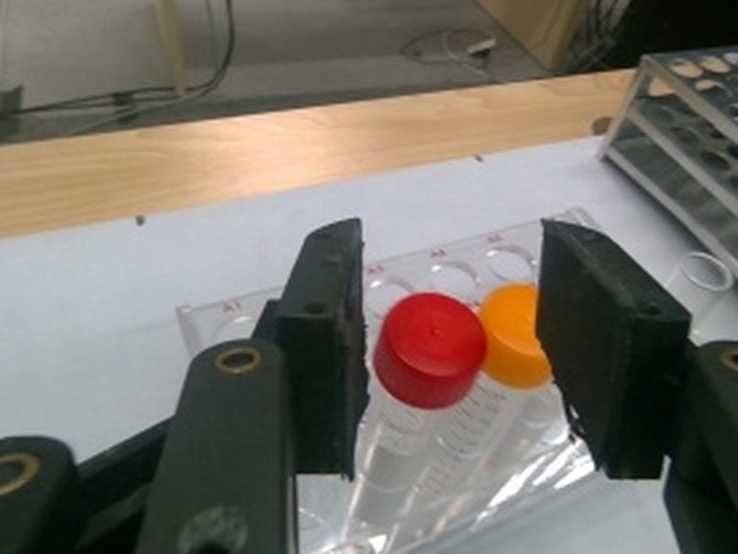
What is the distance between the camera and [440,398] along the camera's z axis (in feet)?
0.36

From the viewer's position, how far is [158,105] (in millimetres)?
1521

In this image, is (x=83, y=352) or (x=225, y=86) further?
(x=225, y=86)

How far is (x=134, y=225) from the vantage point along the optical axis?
0.29 metres

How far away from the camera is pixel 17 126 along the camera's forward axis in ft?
4.61

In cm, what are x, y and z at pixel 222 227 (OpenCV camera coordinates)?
(-7.4, -2.5, 29.7)

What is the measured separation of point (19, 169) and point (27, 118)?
130.1cm

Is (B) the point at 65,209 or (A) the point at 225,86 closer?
(B) the point at 65,209

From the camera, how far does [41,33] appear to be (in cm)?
170.1

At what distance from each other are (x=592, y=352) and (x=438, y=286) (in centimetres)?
11.3

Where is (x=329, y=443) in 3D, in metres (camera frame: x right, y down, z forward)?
(-0.006, 0.024, 0.084)

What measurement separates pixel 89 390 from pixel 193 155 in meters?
0.18

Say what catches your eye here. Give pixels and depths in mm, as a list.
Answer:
- red-capped tube (427,368): 105 mm
- orange-capped tube (512,342): 116 mm

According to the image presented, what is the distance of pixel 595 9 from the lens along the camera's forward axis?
1743 mm

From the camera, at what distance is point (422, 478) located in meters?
0.15

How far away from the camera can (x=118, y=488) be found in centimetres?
6.9

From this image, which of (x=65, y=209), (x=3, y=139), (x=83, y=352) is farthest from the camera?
(x=3, y=139)

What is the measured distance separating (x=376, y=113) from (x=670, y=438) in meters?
0.37
